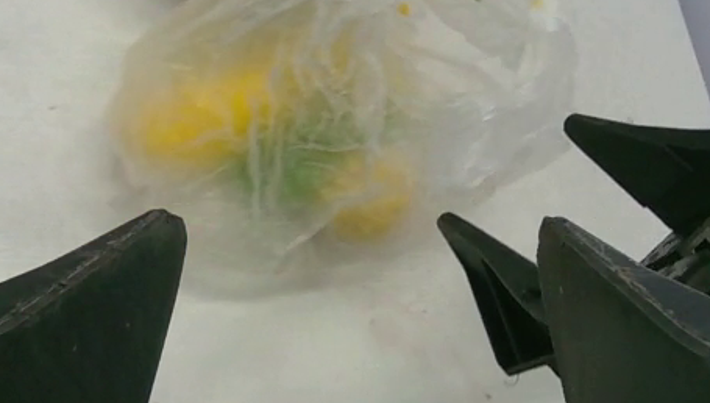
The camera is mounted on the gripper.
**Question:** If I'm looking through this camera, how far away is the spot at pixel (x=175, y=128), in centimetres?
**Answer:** 38.3 centimetres.

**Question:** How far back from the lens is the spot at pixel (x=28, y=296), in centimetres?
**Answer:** 9.8 centimetres.

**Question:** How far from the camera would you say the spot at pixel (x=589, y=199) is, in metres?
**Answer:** 0.709 metres.

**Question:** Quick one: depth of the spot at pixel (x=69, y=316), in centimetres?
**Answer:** 10.0 centimetres.

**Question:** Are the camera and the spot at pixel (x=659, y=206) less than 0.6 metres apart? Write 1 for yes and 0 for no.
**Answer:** 1

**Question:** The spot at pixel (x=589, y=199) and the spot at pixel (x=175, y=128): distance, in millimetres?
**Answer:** 479 millimetres.

